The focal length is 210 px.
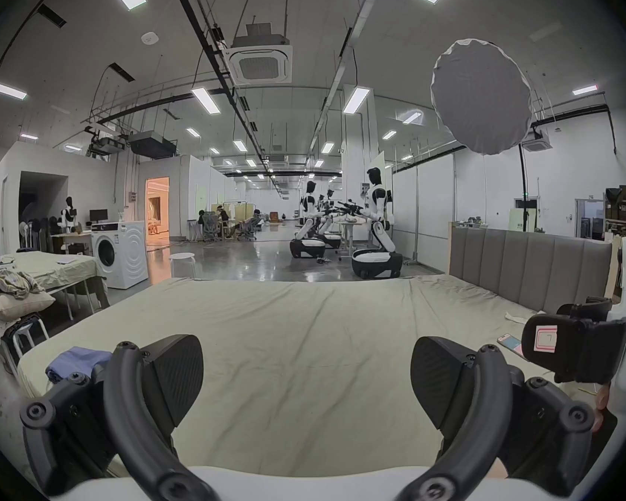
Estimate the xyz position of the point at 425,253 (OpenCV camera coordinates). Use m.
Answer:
(1.947, 0.072, 3.334)

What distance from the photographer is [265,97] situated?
606.2 centimetres

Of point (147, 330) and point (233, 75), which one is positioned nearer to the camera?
point (147, 330)

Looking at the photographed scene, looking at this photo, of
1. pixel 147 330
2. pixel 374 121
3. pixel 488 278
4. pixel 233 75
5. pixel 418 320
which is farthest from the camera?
pixel 374 121

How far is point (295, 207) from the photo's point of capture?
27.873 ft

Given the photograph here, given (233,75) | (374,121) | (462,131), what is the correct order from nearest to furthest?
1. (462,131)
2. (233,75)
3. (374,121)

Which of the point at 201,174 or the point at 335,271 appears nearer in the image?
the point at 335,271

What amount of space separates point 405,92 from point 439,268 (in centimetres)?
643.9

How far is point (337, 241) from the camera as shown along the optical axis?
5387 mm

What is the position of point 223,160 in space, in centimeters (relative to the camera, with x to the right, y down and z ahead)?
(-377.7, -378.3, 789.1)

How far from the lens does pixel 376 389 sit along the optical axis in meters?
0.41

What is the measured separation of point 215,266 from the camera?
3.73m

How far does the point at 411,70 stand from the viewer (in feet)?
13.99

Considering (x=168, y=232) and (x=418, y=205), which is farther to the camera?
(x=168, y=232)

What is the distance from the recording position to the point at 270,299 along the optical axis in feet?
3.21

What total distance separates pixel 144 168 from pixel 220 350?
8691 millimetres

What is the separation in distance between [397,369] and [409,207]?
3860mm

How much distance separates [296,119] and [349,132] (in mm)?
2964

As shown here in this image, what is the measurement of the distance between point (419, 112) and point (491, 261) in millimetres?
8594

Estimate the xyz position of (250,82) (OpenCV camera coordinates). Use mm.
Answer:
(-1081, -2919, 2788)

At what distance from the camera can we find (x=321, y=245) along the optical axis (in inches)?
166.05

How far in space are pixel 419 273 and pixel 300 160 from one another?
7.61 metres

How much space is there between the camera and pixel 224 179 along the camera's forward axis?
25.956ft
